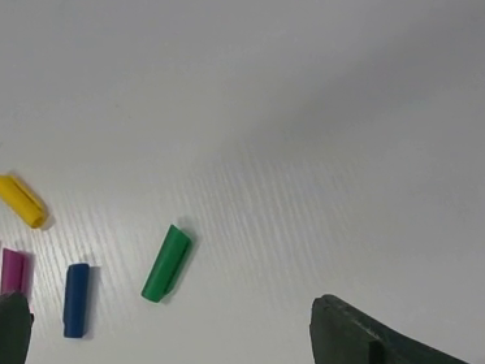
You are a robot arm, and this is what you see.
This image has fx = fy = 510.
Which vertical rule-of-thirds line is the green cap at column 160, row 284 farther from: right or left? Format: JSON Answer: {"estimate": "right"}
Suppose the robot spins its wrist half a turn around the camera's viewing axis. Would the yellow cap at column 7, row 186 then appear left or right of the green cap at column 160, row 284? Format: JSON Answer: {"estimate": "right"}
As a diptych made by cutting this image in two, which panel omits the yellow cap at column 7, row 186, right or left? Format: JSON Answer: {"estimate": "right"}
